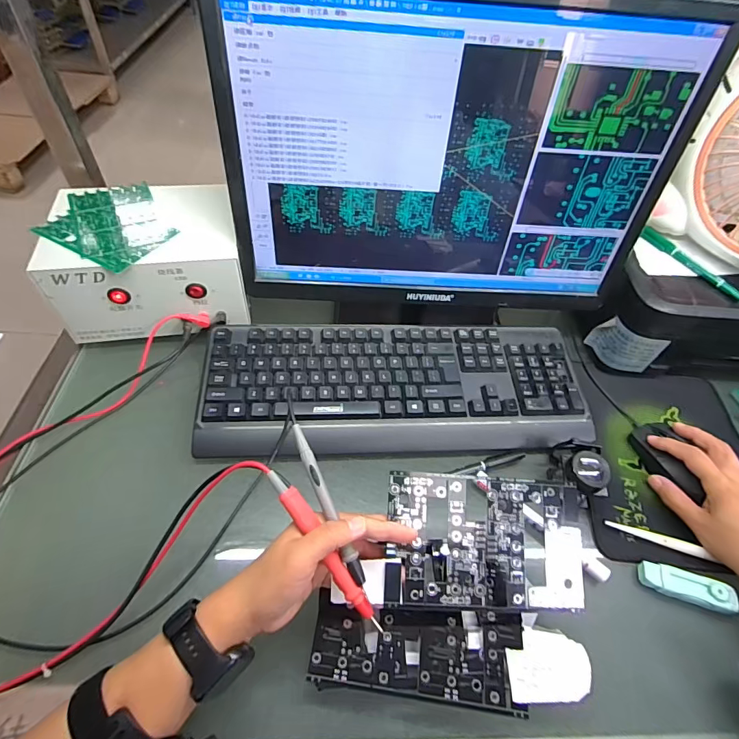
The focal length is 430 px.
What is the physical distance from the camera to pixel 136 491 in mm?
411

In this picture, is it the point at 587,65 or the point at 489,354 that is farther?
the point at 489,354

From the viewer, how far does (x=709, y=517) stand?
40.4 centimetres

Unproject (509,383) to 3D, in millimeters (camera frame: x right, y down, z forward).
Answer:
(162, 16, 495)

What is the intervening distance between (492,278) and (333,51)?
0.909 feet

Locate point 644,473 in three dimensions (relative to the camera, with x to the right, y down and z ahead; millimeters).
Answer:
(299, 113, 464)

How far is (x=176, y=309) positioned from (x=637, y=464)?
21.66 inches

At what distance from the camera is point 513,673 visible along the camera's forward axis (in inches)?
12.85

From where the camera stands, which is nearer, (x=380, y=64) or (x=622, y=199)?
(x=380, y=64)

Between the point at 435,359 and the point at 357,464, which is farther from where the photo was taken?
the point at 435,359

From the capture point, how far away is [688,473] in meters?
0.429

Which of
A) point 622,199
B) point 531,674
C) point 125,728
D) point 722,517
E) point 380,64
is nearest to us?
point 125,728

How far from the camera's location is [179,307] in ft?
1.623

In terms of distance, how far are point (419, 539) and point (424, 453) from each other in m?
0.131

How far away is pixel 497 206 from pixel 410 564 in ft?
1.171

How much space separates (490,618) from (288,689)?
17.1 cm

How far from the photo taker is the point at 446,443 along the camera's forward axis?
18.43 inches

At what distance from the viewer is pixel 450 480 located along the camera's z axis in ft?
1.188

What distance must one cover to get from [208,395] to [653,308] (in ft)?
1.617

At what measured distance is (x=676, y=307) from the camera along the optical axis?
0.464 meters

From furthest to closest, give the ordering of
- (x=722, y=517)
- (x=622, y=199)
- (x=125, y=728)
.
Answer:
(x=622, y=199), (x=722, y=517), (x=125, y=728)

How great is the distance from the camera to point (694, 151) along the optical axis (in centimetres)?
46.9

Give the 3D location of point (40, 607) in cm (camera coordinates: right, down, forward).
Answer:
(-27.6, 19.9, 35.7)
